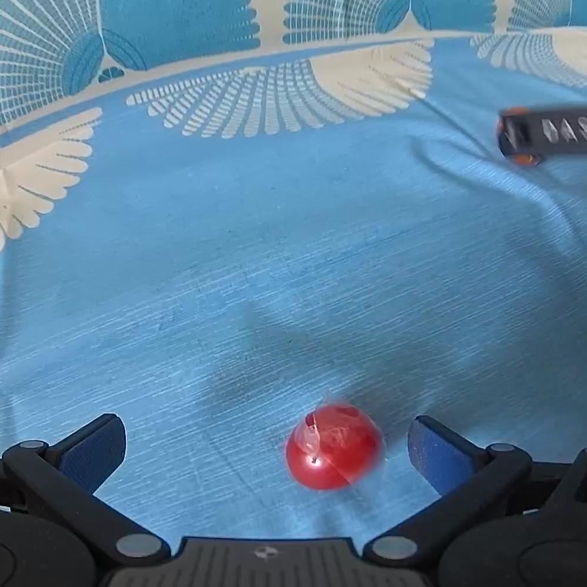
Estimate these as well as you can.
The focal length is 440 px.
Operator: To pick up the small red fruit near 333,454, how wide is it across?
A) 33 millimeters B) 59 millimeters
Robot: A) 33 millimeters
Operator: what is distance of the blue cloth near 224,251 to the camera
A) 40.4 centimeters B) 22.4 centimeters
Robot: B) 22.4 centimeters
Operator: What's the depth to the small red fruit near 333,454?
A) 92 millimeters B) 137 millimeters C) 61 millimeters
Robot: B) 137 millimeters
